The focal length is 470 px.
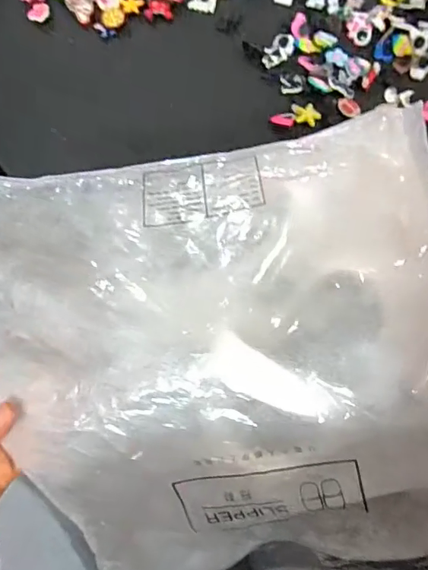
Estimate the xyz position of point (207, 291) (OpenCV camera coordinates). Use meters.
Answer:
(-0.003, 0.007, 0.281)

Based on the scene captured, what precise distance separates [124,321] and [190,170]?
12.2cm

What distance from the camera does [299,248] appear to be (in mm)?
291

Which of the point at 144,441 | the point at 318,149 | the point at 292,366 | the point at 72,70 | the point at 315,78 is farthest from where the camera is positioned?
the point at 72,70

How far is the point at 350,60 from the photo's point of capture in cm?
51.8

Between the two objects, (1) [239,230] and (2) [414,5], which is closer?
(1) [239,230]

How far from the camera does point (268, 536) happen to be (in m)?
0.329

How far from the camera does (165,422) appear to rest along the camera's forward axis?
27.2cm

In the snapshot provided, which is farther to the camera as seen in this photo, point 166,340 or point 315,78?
point 315,78

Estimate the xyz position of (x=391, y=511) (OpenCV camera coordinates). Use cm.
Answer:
(12.0, 15.4, 28.6)

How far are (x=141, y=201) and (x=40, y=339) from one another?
112 mm

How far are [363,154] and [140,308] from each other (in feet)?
0.612

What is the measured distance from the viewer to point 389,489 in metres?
0.255

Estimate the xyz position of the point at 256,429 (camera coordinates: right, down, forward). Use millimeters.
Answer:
(25, 87, 264)

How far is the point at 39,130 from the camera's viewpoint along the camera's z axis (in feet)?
1.728

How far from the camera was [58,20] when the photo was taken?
591 millimetres

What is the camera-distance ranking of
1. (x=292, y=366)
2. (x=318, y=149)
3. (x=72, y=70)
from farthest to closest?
(x=72, y=70) → (x=318, y=149) → (x=292, y=366)

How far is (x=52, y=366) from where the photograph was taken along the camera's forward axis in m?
0.297

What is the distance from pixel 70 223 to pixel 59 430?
5.50 inches

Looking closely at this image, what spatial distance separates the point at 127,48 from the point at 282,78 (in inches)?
6.95

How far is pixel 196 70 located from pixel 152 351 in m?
0.380

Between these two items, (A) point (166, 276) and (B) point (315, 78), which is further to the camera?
(B) point (315, 78)

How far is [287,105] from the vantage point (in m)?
0.511
